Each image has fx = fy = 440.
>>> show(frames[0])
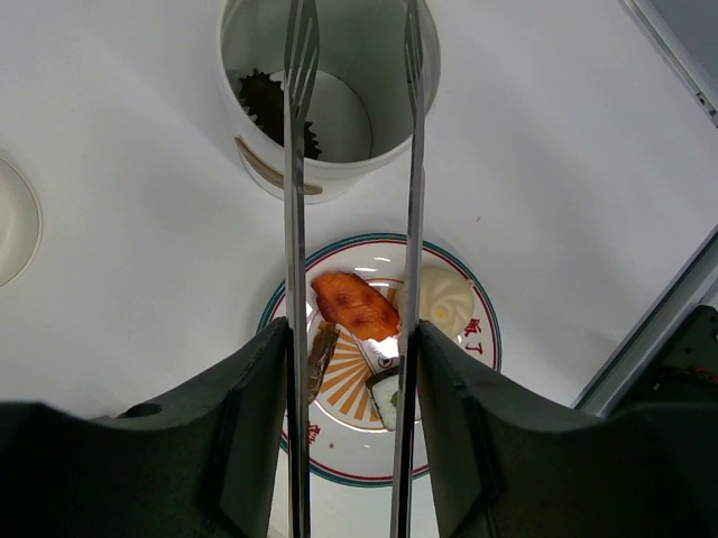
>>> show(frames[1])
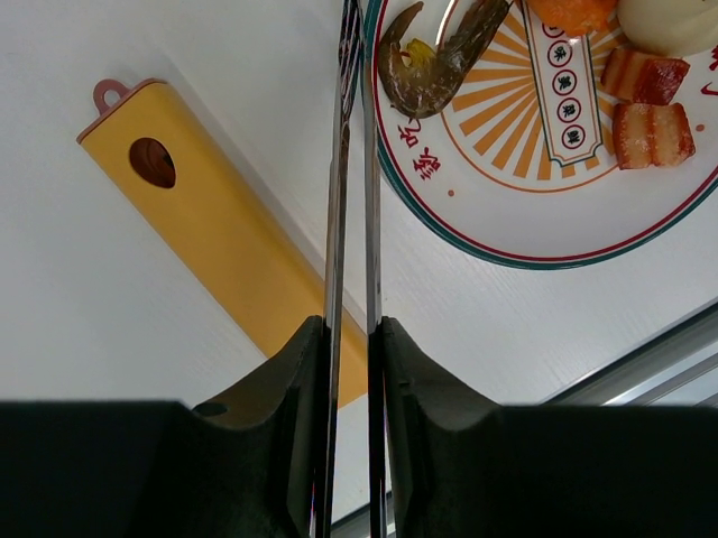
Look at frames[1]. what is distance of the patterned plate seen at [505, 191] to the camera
24.0 cm

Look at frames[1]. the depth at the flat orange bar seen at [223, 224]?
22.6 cm

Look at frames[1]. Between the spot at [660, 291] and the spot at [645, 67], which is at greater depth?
the spot at [660, 291]

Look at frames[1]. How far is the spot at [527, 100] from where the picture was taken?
22.5 cm

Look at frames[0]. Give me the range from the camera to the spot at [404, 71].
25.7 cm

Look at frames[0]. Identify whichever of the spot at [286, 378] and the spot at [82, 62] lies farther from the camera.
the spot at [82, 62]

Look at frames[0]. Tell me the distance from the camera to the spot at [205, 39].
32.4 cm

